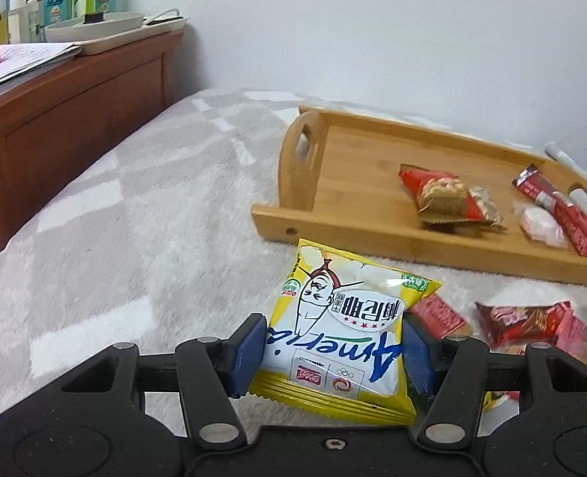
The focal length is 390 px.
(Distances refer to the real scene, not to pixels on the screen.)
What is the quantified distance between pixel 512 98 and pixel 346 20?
350 mm

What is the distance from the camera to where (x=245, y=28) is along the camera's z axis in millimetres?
647

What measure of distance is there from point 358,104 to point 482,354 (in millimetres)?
675

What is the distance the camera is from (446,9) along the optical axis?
556 millimetres

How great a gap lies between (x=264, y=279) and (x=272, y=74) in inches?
21.61

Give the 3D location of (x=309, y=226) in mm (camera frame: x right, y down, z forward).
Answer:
(11, -9, 275)

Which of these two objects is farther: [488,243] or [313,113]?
[313,113]

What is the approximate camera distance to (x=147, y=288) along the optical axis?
0.831 feet

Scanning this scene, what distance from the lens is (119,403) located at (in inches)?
2.62

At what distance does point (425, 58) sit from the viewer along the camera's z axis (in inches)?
24.39

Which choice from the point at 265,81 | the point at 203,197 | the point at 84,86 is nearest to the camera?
the point at 203,197

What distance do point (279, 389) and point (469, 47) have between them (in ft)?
2.251

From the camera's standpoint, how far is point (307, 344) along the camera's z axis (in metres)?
0.140

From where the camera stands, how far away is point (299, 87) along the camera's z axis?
0.698 meters

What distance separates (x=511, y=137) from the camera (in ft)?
2.178

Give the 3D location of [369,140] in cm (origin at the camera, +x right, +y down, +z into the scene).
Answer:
(9.0, -11.8, 44.8)

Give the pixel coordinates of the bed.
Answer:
(129, 239)

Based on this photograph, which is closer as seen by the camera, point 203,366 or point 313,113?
point 203,366

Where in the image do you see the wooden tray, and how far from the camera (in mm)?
[348,171], 375 mm
